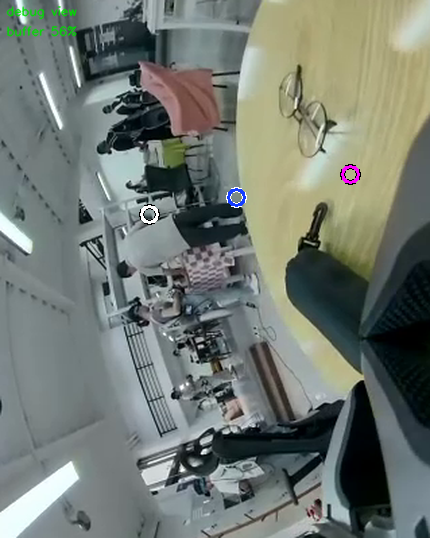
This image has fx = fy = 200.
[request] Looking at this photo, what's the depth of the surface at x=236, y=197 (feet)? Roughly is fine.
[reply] 8 ft.
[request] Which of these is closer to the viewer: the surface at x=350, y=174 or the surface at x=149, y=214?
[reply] The surface at x=350, y=174.
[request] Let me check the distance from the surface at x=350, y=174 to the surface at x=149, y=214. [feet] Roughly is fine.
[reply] 14 ft.
